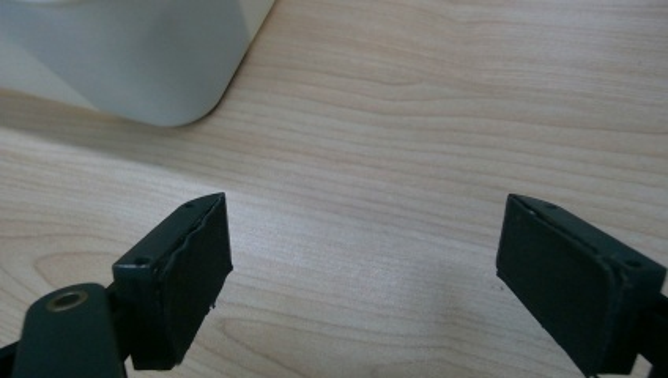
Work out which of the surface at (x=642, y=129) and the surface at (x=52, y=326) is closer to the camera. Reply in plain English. The nearer to the camera, of the surface at (x=642, y=129) and the surface at (x=52, y=326), is the surface at (x=52, y=326).
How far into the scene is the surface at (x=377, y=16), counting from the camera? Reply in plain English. The z-distance from the camera to the surface at (x=377, y=16) is 19.4 centimetres.
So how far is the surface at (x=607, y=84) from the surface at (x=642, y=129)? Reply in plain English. As the crow flies, the surface at (x=607, y=84) to the surface at (x=642, y=129) is 2.7 centimetres.
